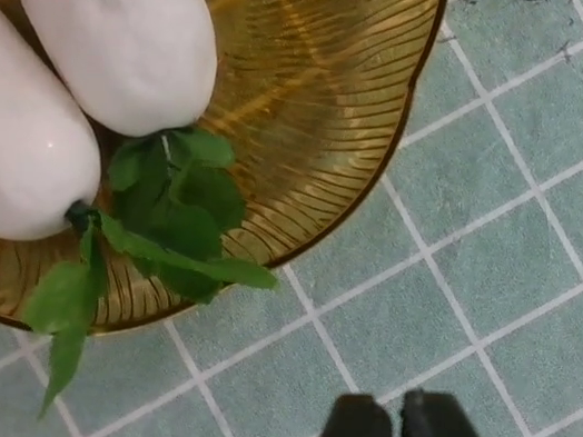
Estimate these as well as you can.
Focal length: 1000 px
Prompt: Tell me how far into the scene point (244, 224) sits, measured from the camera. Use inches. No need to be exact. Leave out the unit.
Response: 14

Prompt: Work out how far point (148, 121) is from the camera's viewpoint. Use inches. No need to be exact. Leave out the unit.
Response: 13

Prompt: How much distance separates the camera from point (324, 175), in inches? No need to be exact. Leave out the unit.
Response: 14

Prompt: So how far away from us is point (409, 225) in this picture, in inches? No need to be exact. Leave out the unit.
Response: 14

